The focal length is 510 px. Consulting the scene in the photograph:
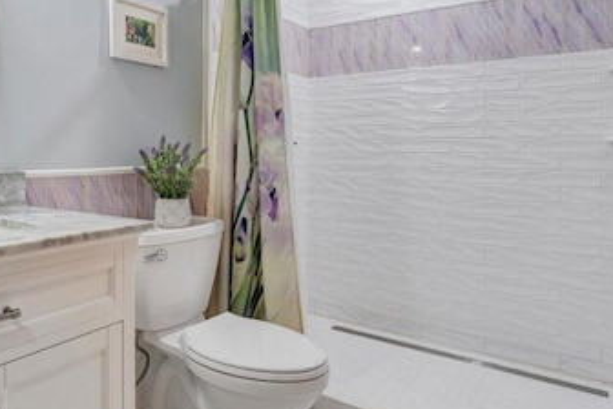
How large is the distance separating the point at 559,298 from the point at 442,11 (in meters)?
1.39

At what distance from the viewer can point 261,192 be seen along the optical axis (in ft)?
6.31

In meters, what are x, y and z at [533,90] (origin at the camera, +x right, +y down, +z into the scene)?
(0.97, -0.52, 2.45)

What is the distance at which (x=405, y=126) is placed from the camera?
2.70m

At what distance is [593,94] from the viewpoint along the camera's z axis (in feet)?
7.70

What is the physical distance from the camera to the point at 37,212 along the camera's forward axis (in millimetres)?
1255

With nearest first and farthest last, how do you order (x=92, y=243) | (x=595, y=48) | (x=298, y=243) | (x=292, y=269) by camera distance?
(x=92, y=243) → (x=292, y=269) → (x=595, y=48) → (x=298, y=243)

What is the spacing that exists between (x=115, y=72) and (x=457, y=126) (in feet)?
5.41

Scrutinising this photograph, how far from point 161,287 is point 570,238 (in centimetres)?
177

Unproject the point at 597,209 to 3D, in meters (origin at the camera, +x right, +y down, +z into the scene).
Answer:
(1.17, 0.00, 2.39)

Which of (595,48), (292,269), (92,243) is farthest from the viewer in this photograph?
(595,48)

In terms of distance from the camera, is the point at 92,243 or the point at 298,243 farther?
the point at 298,243

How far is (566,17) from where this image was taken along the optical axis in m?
2.35

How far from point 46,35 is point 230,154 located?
2.59 feet

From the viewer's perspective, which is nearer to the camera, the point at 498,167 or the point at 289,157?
the point at 289,157

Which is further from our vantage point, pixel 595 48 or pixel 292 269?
pixel 595 48

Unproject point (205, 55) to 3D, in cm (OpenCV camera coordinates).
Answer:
(-43, -63, 208)

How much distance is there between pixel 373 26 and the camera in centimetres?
272

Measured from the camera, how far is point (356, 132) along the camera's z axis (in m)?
2.81

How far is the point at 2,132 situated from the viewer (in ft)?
4.33

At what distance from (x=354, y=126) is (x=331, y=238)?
0.63 meters

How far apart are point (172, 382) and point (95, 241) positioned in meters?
0.93

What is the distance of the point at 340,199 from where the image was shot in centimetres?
289
